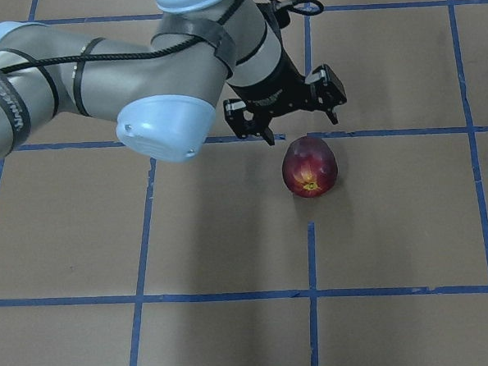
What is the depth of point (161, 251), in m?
0.82
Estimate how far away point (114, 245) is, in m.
0.83
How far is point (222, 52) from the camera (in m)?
0.52
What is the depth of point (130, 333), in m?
0.78
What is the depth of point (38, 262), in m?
0.83
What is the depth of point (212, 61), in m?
0.51
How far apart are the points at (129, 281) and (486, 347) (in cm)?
49.1
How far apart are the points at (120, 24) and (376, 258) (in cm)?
58.6
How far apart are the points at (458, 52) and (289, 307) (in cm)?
48.7
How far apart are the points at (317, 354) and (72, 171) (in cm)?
45.5
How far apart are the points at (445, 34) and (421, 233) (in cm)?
34.3
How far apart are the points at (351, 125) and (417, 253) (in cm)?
22.0
